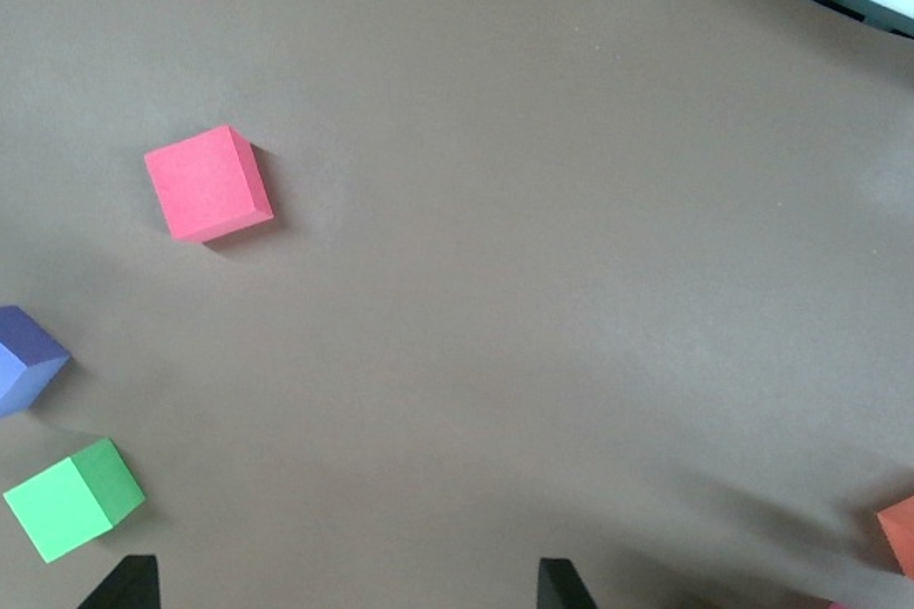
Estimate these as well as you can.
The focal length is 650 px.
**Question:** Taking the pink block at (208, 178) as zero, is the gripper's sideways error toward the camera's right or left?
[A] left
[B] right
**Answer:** B

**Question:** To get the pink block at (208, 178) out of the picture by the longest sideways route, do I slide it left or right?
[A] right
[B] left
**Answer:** A

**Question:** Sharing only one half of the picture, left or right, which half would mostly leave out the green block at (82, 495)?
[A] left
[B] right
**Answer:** B

